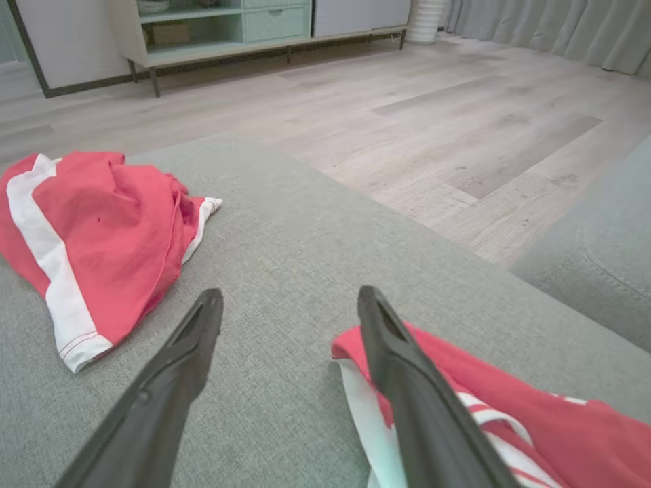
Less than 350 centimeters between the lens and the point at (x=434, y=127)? Yes.
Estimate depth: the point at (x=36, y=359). The camera is 17.5 centimeters from the point at (x=36, y=359).
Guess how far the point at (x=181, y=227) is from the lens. I'd estimate 23.3 centimeters.
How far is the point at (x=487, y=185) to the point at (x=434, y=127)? They're about 47.9 centimeters apart.
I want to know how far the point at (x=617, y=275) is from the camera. I'd estimate 36.3 centimeters.
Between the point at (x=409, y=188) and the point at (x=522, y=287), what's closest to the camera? Should be the point at (x=522, y=287).
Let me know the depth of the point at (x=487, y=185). I'd say 117.6 centimeters.
